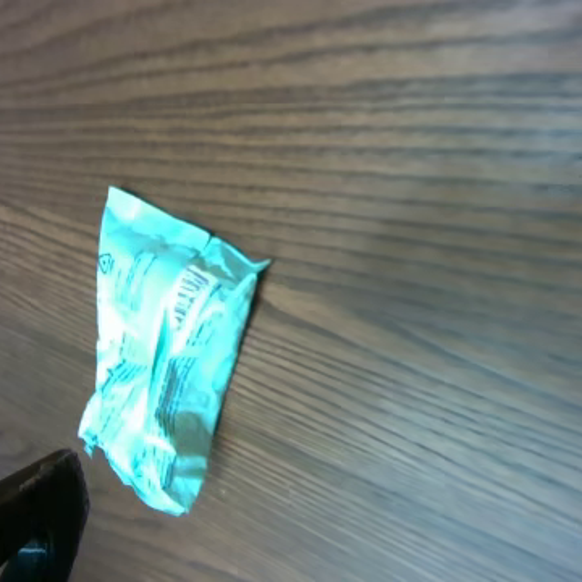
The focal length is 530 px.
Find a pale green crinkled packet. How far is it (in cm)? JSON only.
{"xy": [177, 277], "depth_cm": 21.1}
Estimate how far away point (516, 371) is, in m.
0.17
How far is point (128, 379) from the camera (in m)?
0.23
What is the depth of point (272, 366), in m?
0.22
